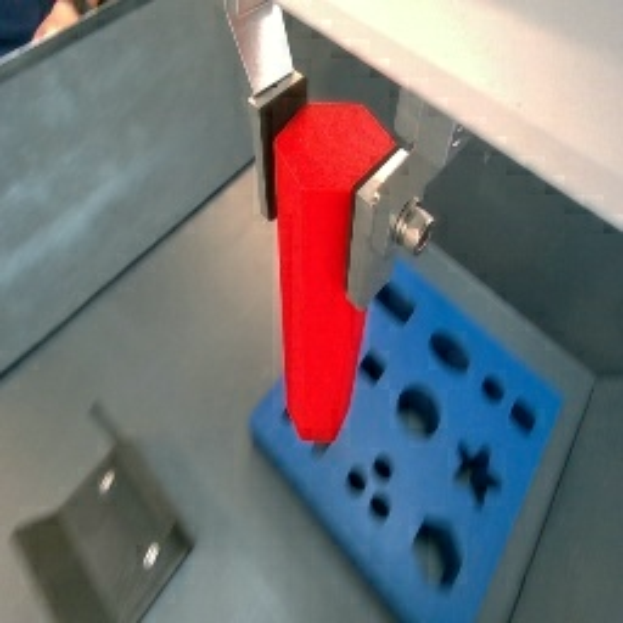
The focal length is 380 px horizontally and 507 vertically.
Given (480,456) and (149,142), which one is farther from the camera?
(149,142)

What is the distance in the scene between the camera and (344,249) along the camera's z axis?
0.433 feet

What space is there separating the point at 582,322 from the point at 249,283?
0.401 m

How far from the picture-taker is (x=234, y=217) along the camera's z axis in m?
0.548

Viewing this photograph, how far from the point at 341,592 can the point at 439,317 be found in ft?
0.773

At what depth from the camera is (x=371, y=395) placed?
38.3 cm

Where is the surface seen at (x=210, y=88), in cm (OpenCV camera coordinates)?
(-13.8, -24.6, 55.6)

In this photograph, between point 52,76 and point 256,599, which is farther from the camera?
point 52,76

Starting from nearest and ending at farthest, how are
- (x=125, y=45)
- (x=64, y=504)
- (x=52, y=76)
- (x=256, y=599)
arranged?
1. (x=256, y=599)
2. (x=64, y=504)
3. (x=52, y=76)
4. (x=125, y=45)

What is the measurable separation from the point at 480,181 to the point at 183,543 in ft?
1.442

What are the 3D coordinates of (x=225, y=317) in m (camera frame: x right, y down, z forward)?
(-0.100, 0.006, 0.477)

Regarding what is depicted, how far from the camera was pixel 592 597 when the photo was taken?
31.4 centimetres

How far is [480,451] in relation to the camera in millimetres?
364

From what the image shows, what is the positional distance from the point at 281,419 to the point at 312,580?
11.7 cm

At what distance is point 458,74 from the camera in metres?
0.068

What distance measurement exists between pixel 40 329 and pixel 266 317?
0.895 ft

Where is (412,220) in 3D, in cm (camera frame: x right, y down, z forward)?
(3.0, -1.9, 10.5)

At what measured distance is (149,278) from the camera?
0.501m

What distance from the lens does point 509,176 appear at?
42.1 centimetres

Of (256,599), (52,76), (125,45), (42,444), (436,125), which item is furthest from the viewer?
(125,45)

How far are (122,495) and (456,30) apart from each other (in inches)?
16.36

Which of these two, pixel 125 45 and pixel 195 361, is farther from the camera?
pixel 125 45

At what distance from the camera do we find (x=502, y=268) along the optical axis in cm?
47.2
